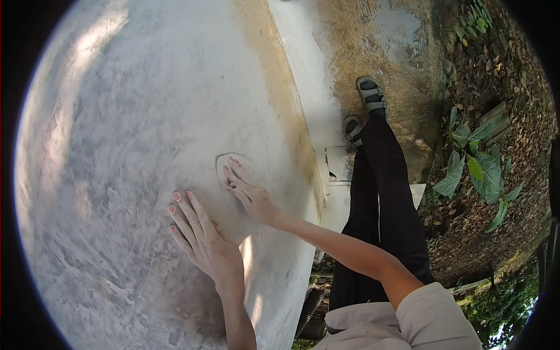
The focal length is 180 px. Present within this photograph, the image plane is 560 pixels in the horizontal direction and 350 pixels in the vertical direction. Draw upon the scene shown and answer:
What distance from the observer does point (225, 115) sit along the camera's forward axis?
35.2 cm

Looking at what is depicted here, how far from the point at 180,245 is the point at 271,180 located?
0.360 meters

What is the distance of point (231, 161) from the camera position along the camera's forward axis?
362mm

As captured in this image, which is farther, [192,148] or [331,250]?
[331,250]

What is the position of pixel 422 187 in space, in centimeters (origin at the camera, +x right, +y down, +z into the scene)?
(96.3, 5.9, 104.4)

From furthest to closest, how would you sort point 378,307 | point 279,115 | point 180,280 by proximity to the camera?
point 279,115
point 378,307
point 180,280

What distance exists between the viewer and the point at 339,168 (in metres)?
1.167

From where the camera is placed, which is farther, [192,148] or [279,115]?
[279,115]

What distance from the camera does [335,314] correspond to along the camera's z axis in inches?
15.81

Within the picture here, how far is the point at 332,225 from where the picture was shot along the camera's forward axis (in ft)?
5.335

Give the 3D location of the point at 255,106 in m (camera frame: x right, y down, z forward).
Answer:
(-0.095, -0.203, 0.465)

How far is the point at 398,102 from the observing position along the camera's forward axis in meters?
0.736

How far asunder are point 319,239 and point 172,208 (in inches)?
11.12

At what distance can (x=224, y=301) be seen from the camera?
0.809 ft

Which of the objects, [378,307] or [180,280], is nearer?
[180,280]

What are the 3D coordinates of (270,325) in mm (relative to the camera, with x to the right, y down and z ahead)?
(-69, 522, 480)

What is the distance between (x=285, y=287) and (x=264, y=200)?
457mm

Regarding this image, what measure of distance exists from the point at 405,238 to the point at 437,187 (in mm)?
516

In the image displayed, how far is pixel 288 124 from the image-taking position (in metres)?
0.693

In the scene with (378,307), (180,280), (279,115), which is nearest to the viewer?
(180,280)

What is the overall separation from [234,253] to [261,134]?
0.340 meters

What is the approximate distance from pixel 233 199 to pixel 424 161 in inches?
44.59

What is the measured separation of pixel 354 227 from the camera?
55.4 cm
